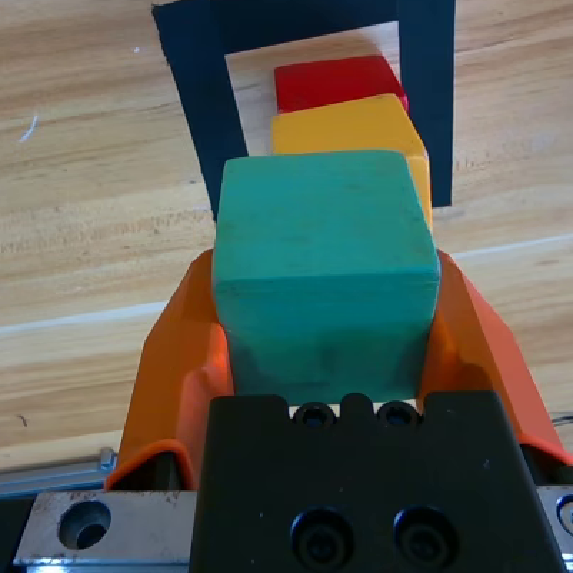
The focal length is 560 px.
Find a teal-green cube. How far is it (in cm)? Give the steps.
Position in the image: (327, 279)
Opposite edges: (213, 283), (437, 271)
Apparent size = √((437 − 213)² + (283 − 271)²) = 224 px
Actual size ≈ 4.1 cm
Depth = focal length × actual size / apparent size = 560 × 4.1 / 224 = 10.2 cm
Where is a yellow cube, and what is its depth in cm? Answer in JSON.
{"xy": [375, 122], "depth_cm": 15.6}
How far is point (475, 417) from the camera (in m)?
0.08
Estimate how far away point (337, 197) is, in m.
0.12
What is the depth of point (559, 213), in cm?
25.0
